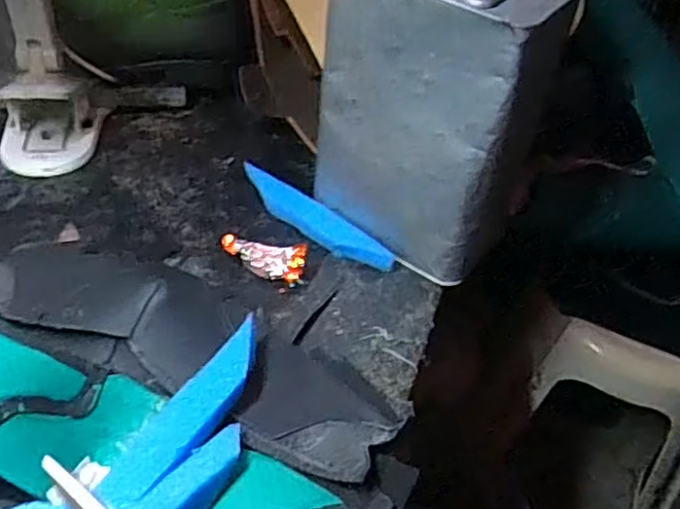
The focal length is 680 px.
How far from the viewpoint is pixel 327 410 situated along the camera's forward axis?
17.58 inches

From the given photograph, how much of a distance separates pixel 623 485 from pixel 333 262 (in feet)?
3.337

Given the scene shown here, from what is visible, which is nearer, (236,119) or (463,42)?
(463,42)

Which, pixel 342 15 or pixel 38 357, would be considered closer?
pixel 38 357

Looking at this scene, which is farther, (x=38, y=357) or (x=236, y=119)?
(x=236, y=119)

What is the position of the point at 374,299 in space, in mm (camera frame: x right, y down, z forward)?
(28, 37, 554)

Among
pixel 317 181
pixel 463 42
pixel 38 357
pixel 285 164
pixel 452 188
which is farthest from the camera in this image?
pixel 285 164

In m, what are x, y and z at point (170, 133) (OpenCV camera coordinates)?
(-0.174, -0.125, 0.695)

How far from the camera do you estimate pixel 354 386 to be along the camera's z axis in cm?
46.8

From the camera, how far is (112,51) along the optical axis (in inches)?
26.84

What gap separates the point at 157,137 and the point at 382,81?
0.285 metres

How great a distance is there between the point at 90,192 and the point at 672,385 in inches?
27.27

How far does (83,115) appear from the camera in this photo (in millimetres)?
668

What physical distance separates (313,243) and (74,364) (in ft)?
0.782

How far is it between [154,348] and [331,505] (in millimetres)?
147

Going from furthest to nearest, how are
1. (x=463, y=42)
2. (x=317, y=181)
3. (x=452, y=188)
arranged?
1. (x=317, y=181)
2. (x=452, y=188)
3. (x=463, y=42)

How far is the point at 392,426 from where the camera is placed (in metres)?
0.446

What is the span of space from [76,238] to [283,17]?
0.982ft

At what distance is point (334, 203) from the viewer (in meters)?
0.595

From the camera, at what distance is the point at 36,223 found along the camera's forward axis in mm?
581

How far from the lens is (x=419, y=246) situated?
56.0 cm

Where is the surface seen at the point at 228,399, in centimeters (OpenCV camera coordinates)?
(-6.8, 8.9, 41.6)

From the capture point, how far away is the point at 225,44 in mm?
713
